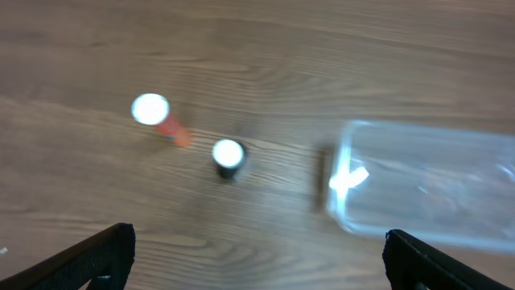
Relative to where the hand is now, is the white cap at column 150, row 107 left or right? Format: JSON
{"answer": "left"}

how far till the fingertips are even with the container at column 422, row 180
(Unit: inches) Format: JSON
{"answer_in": 10.4}

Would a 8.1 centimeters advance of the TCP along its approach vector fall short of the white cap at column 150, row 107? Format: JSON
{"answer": true}

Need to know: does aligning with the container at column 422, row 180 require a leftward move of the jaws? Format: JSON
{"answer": false}

